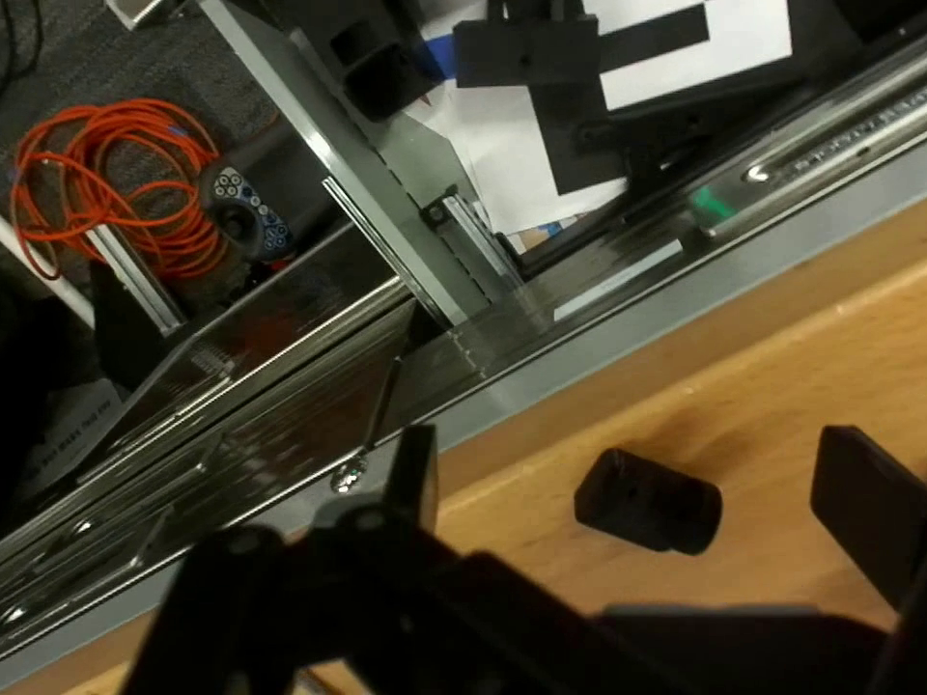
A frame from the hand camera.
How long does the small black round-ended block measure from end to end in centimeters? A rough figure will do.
5 centimetres.
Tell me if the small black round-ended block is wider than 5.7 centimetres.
No.
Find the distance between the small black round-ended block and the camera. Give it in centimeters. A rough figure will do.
23 centimetres.
